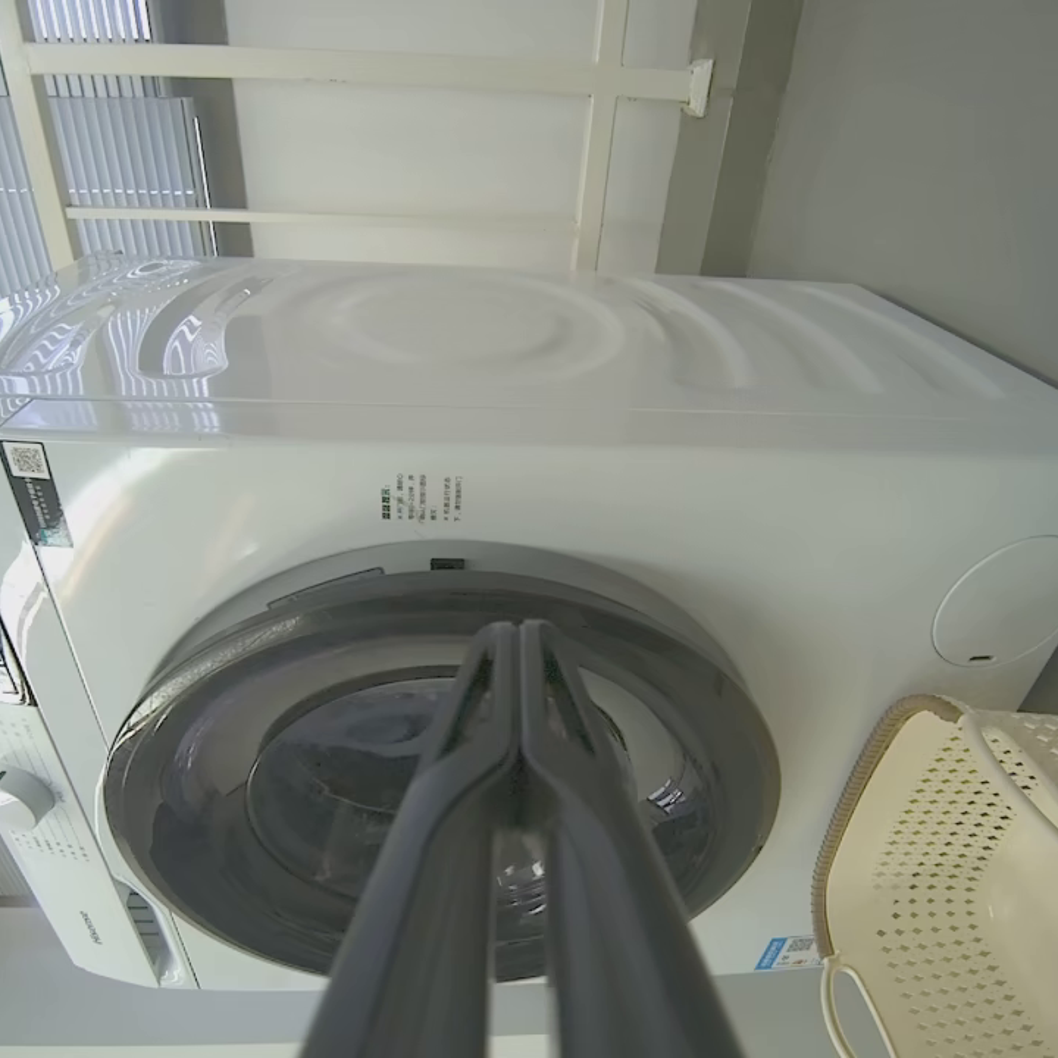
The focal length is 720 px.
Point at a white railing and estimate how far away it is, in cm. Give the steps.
Location: (610, 83)
Endpoints: (19, 135), (613, 135)
Apparent size = 613 - 19 = 594 px
Actual size ≈ 75.6 cm
Depth = focal length × actual size / apparent size = 720 × 75.6 / 594 = 91.6 cm
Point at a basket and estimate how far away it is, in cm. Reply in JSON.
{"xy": [1055, 913], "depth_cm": 51.2}
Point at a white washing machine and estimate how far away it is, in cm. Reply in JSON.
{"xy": [219, 475], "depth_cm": 37.0}
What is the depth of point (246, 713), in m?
0.427
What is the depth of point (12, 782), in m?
0.486
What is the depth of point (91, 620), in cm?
41.3
